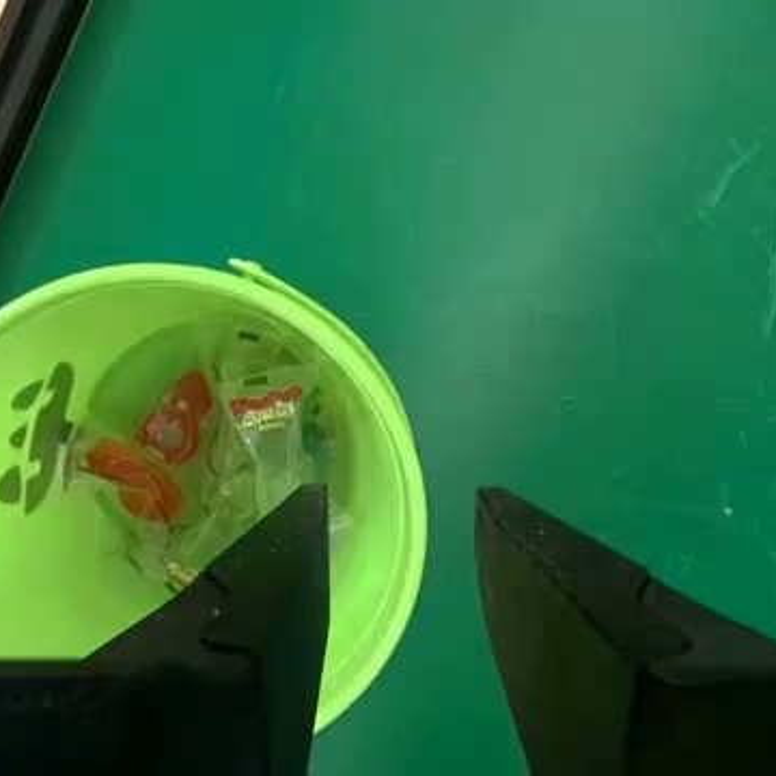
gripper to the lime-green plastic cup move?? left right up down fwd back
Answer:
Left: 11.9cm, down: 8.6cm and forward: 10.3cm.
